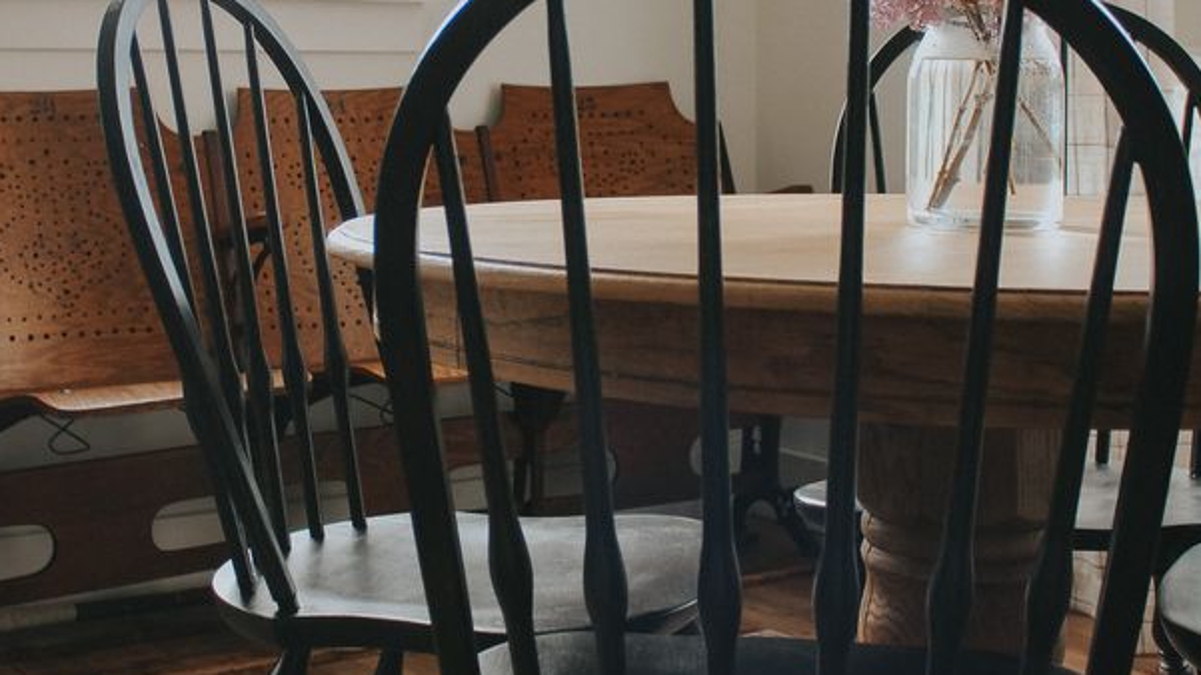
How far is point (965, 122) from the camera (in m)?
1.77
